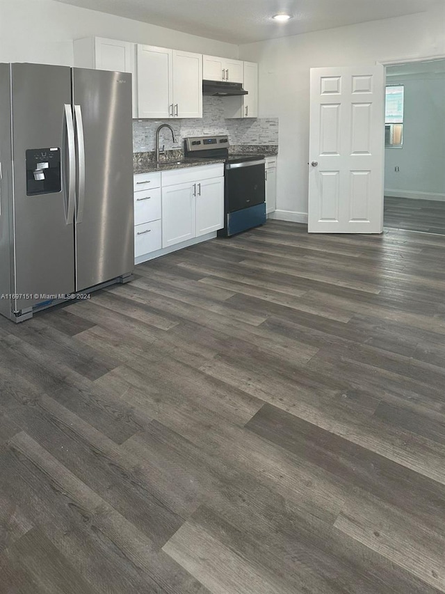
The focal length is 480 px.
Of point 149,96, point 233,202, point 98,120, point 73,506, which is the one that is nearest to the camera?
point 73,506

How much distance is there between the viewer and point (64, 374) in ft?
8.76

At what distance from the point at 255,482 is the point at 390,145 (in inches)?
336

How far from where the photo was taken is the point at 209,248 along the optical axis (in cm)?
535

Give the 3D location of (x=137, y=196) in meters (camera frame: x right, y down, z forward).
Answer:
(-0.78, -0.92, 4.41)

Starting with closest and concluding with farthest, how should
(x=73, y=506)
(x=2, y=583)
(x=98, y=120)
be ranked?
1. (x=2, y=583)
2. (x=73, y=506)
3. (x=98, y=120)

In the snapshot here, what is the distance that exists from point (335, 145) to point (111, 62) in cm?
281

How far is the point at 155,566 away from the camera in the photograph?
4.91ft

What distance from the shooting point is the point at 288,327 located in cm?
328

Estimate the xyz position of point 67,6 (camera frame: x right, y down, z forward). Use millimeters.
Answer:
(-1380, -2575, 4250)

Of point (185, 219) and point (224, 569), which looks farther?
point (185, 219)

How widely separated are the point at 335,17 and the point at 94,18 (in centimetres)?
254

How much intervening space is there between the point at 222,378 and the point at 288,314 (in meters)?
1.05

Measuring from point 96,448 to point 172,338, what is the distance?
44.7 inches

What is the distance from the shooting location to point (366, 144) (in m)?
5.71

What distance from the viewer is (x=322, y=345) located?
302 centimetres

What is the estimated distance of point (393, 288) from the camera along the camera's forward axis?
13.2 ft

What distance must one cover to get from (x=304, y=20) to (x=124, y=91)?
8.63ft

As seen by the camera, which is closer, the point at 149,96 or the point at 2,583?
the point at 2,583

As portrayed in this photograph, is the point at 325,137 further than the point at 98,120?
Yes

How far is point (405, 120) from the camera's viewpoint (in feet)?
28.5

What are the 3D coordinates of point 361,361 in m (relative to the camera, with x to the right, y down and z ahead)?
(0.82, 0.38, 2.82)

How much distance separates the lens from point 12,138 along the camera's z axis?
10.1 feet
